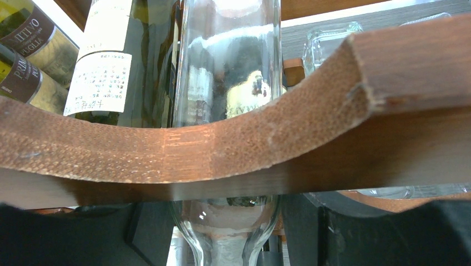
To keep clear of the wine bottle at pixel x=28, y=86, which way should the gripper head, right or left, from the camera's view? Right.
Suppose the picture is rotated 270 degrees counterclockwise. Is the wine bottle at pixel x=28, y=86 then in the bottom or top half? Top.
